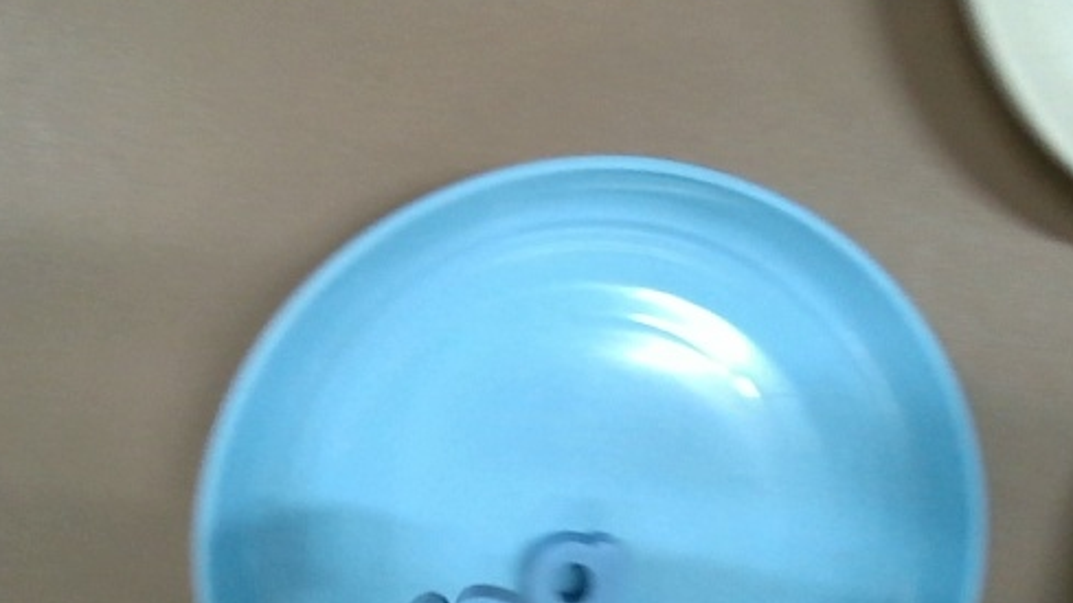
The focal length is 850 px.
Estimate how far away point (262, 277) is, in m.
0.22
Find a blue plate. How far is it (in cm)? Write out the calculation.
Location: (613, 389)
Edge pixels: (225, 406), (983, 500)
Size in pixels = √((983 − 225)² + (500 − 406)²) = 764 px
Real size ≈ 18.9 cm
Depth = focal length × real size ÷ size in pixels = 850 × 18.9 ÷ 764 = 21.0 cm
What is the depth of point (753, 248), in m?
0.22
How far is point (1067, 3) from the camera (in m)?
0.23
